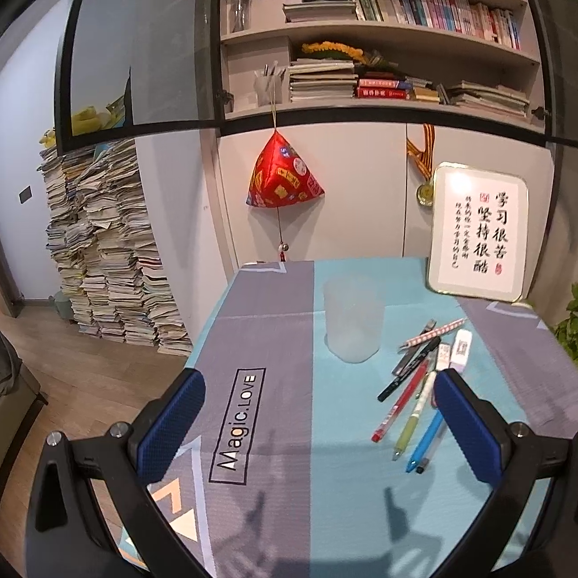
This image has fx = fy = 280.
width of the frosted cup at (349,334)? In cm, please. 7.1
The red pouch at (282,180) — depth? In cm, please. 57.9
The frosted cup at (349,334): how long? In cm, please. 11.3
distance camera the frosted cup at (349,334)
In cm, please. 32.5
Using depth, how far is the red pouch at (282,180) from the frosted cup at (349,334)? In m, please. 0.414
